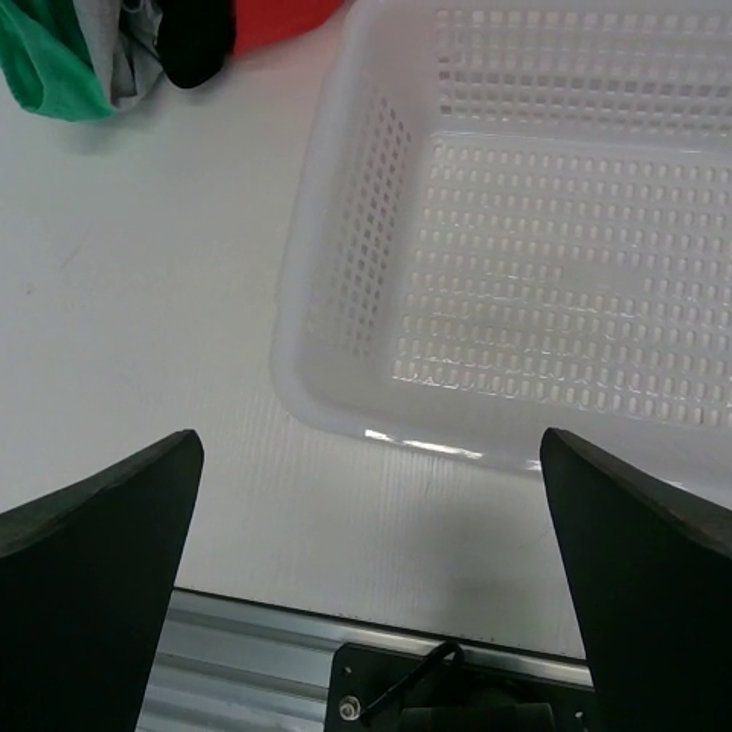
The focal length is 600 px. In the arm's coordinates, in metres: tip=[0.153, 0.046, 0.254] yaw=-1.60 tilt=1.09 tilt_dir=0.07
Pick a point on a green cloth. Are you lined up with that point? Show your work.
Green cloth: at (31, 37)
Going straight down, the gripper lands at: (442, 473)
Gap right in the picture ~ -0.252 m
Gap up in the picture ~ 0.279 m
Picture right, in the arm's axes = (cos(yaw), sin(yaw)) = (cos(-1.60), sin(-1.60)) = (-0.029, -1.000)
Picture up, in the arm's axes = (-sin(yaw), cos(yaw)) = (1.000, -0.029)
Move = gap right * picture right + gap up * picture up = -0.252 * (-0.029, -1.000) + 0.279 * (1.000, -0.029) = (0.286, 0.244) m
New position = tip + move = (0.153, 0.046) + (0.286, 0.244) = (0.439, 0.290) m
Distance to move = sqrt(0.286**2 + 0.244**2) = 0.376 m
Lined up (within 0.02 m)? 0.376 >= 0.02, so no
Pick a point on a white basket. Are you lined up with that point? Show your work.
White basket: at (574, 220)
Going straight down, the gripper lands at: (442, 473)
Gap right in the picture ~ 0.094 m
Gap up in the picture ~ 0.169 m
Picture right, in the arm's axes = (cos(yaw), sin(yaw)) = (cos(-1.60), sin(-1.60)) = (-0.029, -1.000)
Picture up, in the arm's axes = (-sin(yaw), cos(yaw)) = (1.000, -0.029)
Move = gap right * picture right + gap up * picture up = 0.094 * (-0.029, -1.000) + 0.169 * (1.000, -0.029) = (0.166, -0.099) m
New position = tip + move = (0.153, 0.046) + (0.166, -0.099) = (0.319, -0.053) m
Distance to move = sqrt(0.166**2 + (-0.099)**2) = 0.193 m
Lined up (within 0.02 m)? 0.193 >= 0.02, so no
